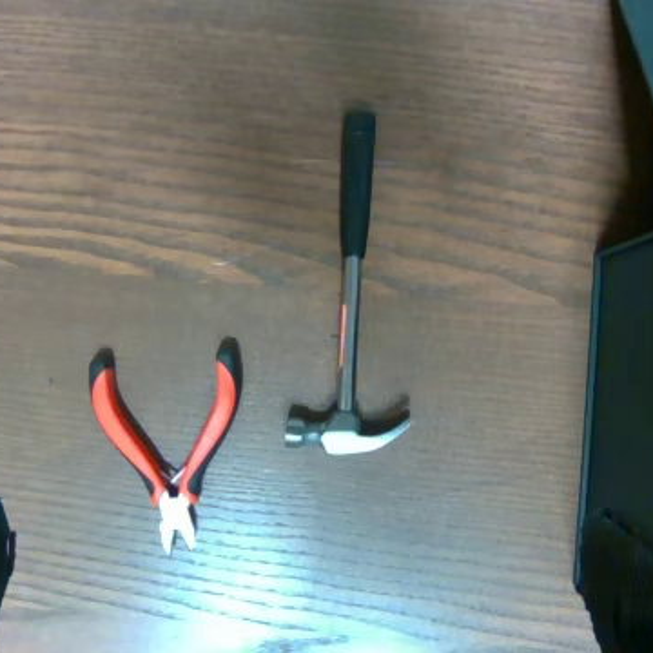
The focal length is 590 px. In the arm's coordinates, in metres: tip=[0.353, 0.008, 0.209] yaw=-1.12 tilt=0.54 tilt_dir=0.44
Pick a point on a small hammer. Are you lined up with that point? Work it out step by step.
Small hammer: at (349, 434)
Going straight down, the gripper lands at: (292, 426)
Offset right in the image ≈ 0.028 m
Offset up in the image ≈ -0.004 m
Image right, in the arm's axes = (cos(yaw), sin(yaw)) = (cos(-1.12), sin(-1.12)) = (0.436, -0.900)
Image up, in the arm's axes = (-sin(yaw), cos(yaw)) = (0.900, 0.436)
Move = offset right × image right + offset up × image up = 0.028 × (0.436, -0.900) + (-0.004) × (0.900, 0.436) = (0.009, -0.027) m
New position = tip + move = (0.353, 0.008) + (0.009, -0.027) = (0.362, -0.019) m
Distance to move = √(0.009² + (-0.027)²) = 0.028 m
Lined up (within 0.02 m)? 0.028 ≥ 0.02, so no
